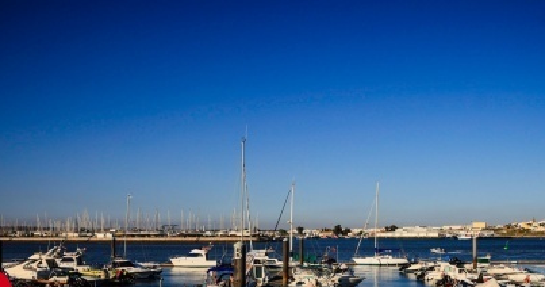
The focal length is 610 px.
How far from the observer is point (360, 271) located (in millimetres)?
77684

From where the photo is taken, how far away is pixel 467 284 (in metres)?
50.2

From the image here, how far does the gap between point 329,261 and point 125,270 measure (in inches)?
892

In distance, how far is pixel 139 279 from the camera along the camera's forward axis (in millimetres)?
69413

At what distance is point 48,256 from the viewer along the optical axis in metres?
61.5

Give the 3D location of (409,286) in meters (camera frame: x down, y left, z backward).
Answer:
(14.14, -13.52, -59.42)

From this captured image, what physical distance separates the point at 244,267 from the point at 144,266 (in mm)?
51035

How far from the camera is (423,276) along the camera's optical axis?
6405cm

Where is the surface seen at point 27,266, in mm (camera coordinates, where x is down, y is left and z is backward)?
(11621, 23034, -59730)

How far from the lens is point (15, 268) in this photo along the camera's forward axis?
59.8 metres

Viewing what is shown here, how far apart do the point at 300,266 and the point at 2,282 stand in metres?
44.9

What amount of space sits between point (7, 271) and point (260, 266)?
79.3ft

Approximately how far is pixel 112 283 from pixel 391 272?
1308 inches

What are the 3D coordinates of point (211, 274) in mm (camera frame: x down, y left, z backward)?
(11310, 5233, -53294)

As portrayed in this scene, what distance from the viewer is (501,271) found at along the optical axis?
58523 millimetres

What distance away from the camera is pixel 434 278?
60.6 metres

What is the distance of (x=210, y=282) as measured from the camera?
5171 cm

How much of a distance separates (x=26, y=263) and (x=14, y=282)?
368 inches
